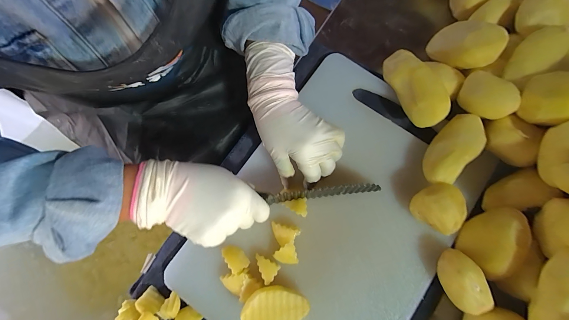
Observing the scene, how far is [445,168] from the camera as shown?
12.31 inches

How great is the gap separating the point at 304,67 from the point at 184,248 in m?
0.307

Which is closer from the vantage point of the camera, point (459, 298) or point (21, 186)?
point (21, 186)

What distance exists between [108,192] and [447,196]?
34.2cm

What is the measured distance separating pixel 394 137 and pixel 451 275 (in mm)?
179

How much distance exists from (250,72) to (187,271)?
255mm

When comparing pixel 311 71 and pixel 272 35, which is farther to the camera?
pixel 311 71

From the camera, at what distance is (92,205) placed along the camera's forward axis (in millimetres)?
222

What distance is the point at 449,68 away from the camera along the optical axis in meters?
0.358

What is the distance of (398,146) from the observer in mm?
357

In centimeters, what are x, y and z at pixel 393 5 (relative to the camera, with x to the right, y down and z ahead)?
(18.4, -26.0, 44.3)

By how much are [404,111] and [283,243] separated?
23.4 cm

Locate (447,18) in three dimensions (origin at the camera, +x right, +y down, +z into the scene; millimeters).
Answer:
(255, -220, 410)

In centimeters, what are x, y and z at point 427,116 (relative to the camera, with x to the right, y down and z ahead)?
(17.7, -5.4, 32.6)

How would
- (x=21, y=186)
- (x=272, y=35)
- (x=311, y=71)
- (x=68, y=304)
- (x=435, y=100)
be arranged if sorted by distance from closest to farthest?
(x=21, y=186) → (x=272, y=35) → (x=435, y=100) → (x=311, y=71) → (x=68, y=304)

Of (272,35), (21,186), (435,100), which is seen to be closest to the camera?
(21,186)

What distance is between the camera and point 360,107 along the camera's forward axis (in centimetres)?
37.5

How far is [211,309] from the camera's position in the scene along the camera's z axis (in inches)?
12.52

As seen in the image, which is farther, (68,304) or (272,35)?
(68,304)

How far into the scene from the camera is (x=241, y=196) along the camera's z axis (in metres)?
0.266

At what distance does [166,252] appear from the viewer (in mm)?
346

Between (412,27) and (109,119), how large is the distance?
486 mm

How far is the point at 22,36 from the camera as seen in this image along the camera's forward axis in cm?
16.9
